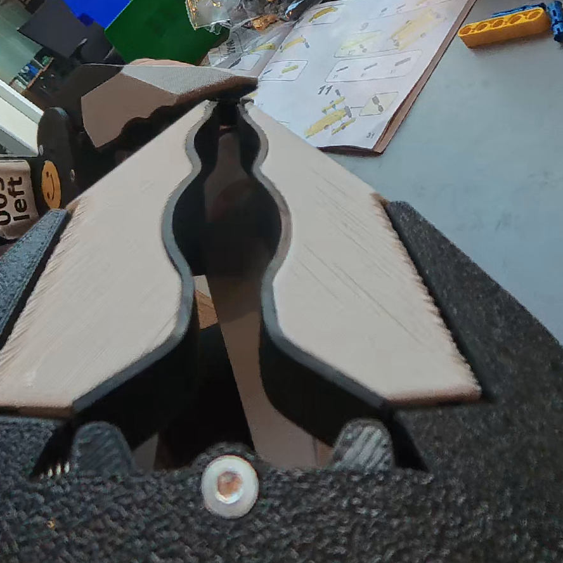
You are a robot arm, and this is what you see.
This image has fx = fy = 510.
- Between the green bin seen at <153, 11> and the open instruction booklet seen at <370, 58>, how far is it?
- 34.1 centimeters
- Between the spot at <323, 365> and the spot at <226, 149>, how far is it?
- 20.8 centimeters
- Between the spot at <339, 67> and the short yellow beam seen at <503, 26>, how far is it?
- 11.3 centimeters
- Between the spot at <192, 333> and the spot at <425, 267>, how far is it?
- 3.9 centimeters
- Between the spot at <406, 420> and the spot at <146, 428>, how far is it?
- 3.5 centimeters
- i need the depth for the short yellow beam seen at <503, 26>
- 21.2 centimeters
